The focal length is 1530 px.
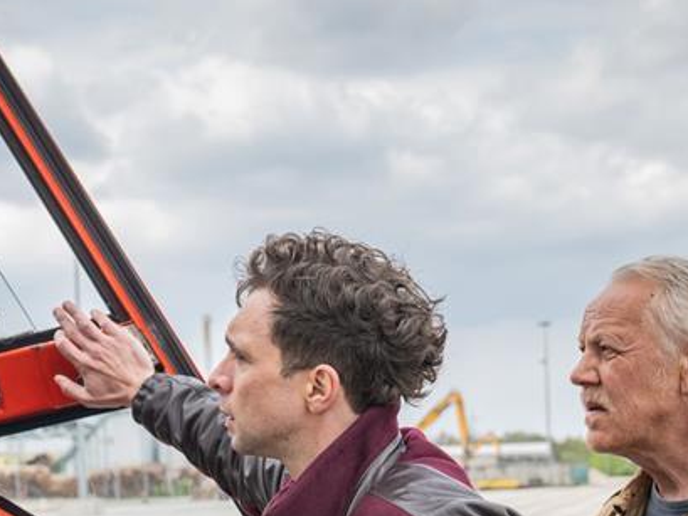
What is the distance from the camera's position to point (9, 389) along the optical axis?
9.01ft

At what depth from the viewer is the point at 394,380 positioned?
1884mm

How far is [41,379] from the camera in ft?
8.99

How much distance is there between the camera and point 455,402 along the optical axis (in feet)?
11.1

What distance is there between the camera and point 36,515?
274 centimetres

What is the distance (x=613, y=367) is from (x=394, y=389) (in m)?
0.41

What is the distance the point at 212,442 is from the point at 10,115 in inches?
28.7

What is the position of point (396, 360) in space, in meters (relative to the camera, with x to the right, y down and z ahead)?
(0.06, 0.13, 1.88)

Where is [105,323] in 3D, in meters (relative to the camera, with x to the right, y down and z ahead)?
(-0.43, 0.12, 2.71)

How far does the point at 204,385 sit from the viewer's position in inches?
104

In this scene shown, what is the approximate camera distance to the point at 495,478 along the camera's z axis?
4.08 meters

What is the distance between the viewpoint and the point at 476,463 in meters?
4.06

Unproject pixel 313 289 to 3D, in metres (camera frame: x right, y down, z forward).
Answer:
(-0.04, 0.04, 1.87)

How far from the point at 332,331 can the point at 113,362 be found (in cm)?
91

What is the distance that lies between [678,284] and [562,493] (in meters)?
2.64

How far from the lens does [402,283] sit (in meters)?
1.91

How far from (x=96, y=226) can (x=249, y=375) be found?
968mm
